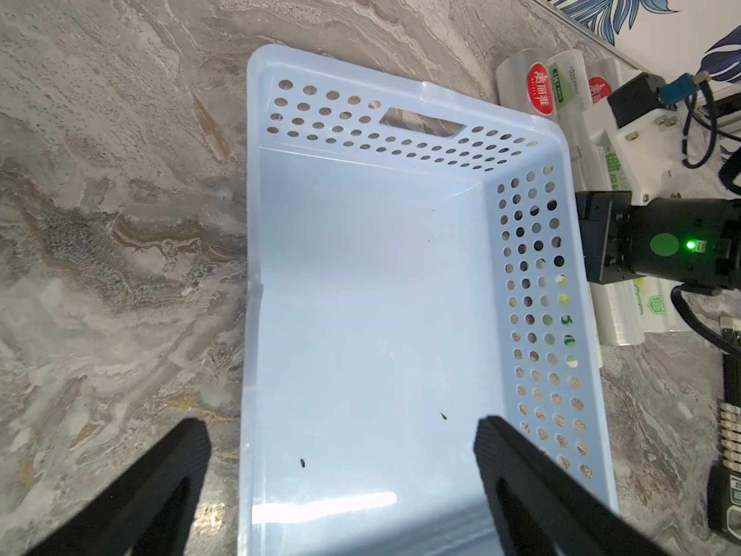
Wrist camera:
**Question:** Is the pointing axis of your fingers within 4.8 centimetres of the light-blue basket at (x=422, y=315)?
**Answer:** No

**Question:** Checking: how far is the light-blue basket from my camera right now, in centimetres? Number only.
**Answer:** 27.0

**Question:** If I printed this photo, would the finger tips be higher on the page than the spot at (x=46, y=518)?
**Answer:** Yes

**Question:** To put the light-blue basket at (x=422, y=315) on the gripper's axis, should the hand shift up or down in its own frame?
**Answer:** down

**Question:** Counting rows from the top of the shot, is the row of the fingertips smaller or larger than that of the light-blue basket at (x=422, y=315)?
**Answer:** Larger

